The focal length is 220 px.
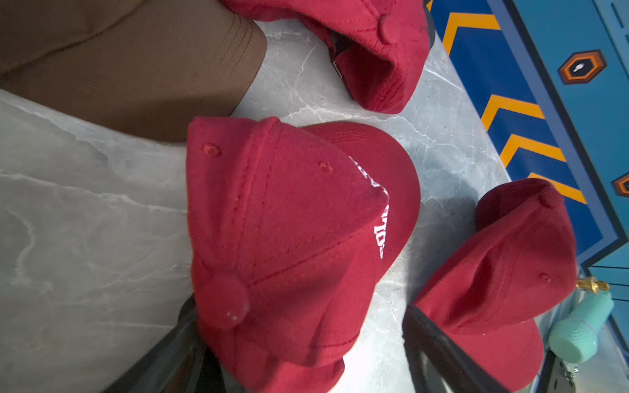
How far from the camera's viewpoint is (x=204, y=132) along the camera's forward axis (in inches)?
4.19

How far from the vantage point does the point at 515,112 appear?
16.41 inches

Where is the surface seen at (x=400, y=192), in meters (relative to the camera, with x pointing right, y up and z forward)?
(0.101, 0.001, 0.239)

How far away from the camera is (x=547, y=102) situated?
0.380 metres

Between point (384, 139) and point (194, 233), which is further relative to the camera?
point (384, 139)

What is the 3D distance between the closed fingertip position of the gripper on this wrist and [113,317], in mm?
130

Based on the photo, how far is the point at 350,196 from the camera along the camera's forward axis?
10.9 centimetres

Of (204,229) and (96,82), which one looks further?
(96,82)

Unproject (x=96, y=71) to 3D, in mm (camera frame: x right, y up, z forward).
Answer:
(-134, 72, 139)

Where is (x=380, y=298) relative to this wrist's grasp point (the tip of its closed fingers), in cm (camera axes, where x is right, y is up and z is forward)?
(7.5, -5.1, 13.2)

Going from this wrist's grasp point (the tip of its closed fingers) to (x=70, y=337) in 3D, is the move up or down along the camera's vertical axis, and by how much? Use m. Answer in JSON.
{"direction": "down", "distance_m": 0.029}

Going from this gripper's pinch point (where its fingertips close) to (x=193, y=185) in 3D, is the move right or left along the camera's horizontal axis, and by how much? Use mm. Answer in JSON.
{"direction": "left", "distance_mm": 46}

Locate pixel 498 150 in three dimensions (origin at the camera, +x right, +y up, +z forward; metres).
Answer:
(0.403, 0.083, 0.465)

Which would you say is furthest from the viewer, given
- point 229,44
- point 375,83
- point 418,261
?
point 418,261

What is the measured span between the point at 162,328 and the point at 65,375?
4.7 cm

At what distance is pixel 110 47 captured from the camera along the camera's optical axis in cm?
13.9

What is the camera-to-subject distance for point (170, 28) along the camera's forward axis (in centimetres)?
15.0

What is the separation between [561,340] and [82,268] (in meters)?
0.579

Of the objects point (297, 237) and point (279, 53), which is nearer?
point (297, 237)

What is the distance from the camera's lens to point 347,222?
9.9 cm

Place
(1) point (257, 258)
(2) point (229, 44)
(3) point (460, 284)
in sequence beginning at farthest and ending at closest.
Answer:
(3) point (460, 284) → (2) point (229, 44) → (1) point (257, 258)

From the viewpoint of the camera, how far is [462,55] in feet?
1.428

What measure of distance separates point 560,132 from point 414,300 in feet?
1.349

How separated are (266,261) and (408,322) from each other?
0.209ft

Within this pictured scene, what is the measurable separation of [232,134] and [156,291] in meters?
0.119

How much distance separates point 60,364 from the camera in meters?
0.124

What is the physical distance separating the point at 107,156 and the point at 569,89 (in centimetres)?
61.1
